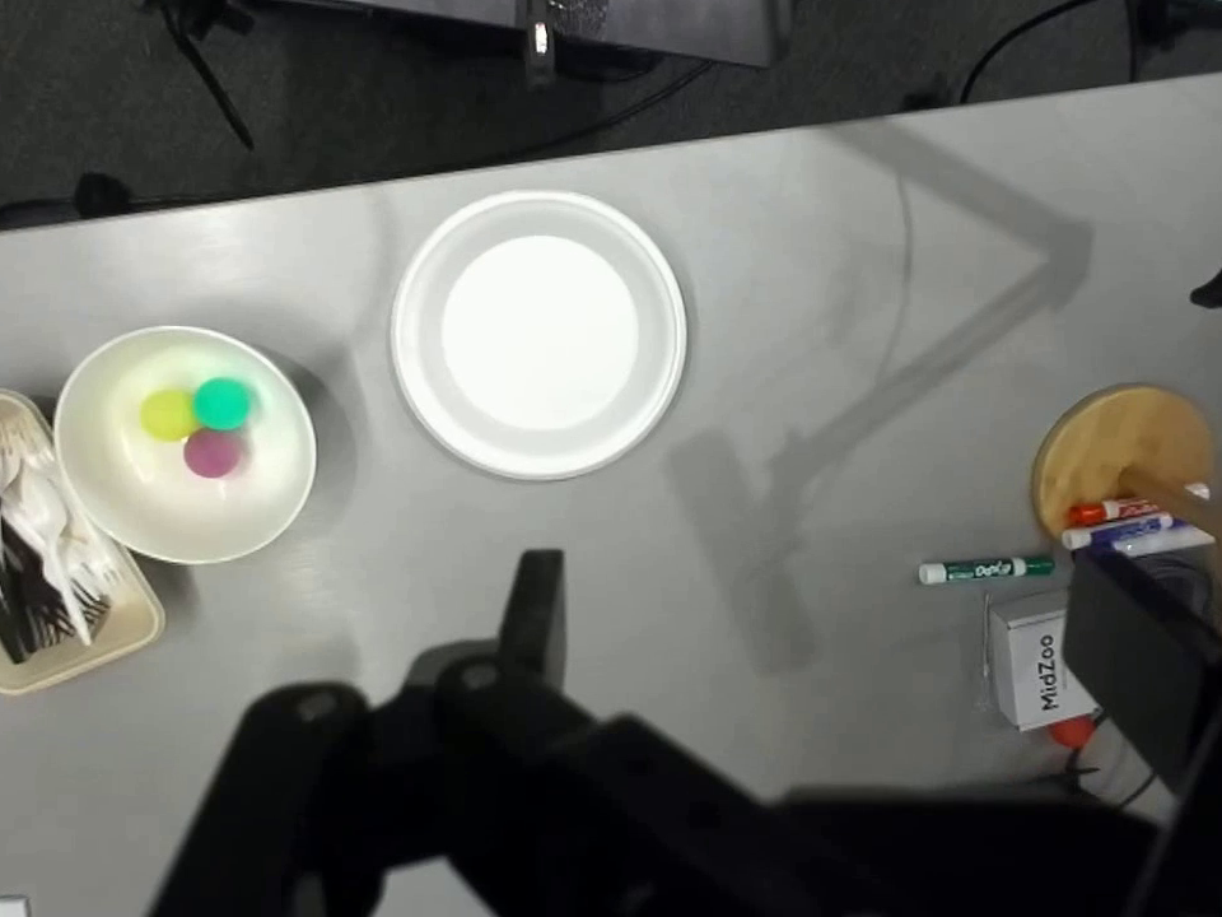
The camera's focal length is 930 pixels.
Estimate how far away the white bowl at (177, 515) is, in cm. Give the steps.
Physical size ~ 17.2 cm
Edges: (185, 326), (185, 564)
Size in the image = 564 - 326 = 238 px
Depth = focal length * physical size / size in the image = 930 * 17.2 / 238 = 67.2 cm
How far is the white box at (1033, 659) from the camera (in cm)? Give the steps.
Physical size ~ 11.8 cm
Edges: (1016, 599), (1052, 724)
Size in the image = sqrt((1052 - 1016)**2 + (724 - 599)**2) = 130 px
Depth = focal length * physical size / size in the image = 930 * 11.8 / 130 = 84.4 cm
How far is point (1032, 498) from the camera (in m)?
0.822
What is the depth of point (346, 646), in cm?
78.9
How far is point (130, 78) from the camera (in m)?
1.364
